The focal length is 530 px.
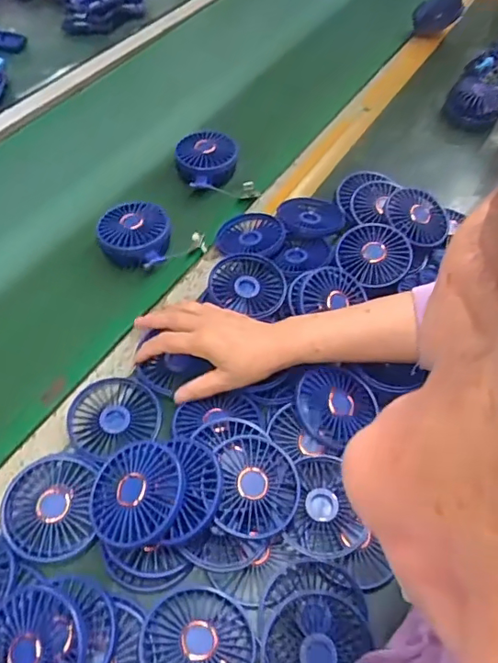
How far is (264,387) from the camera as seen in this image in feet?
1.738

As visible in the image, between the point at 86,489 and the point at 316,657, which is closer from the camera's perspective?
the point at 316,657

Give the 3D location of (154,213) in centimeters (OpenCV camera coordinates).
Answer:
(-11.7, -14.6, 65.1)

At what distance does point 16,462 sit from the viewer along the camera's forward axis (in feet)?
1.622

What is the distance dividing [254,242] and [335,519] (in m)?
0.336

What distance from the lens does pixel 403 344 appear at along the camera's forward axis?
510 mm

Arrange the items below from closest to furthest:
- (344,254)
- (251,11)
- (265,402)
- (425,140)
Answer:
(265,402) → (344,254) → (425,140) → (251,11)

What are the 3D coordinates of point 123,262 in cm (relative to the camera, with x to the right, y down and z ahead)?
(-15.4, -8.5, 64.8)

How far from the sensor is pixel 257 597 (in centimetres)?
44.1

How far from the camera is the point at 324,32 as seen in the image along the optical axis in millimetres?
1139

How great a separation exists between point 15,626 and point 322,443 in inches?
11.48

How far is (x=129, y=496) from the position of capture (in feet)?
1.431

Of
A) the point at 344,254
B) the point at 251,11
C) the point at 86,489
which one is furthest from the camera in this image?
the point at 251,11

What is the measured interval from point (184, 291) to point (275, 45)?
76.6 cm

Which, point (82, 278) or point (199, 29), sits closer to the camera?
point (82, 278)

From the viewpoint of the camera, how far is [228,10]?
1.085 m

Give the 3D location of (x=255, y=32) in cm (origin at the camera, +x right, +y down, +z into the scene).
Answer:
(1.5, -63.1, 111.1)

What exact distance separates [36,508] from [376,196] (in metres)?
0.534

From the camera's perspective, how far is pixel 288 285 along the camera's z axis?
607 mm

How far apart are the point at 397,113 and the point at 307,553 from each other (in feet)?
2.284

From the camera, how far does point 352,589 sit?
0.445 metres

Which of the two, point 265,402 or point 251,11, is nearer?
point 265,402

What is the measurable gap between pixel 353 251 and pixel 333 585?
35.8 cm
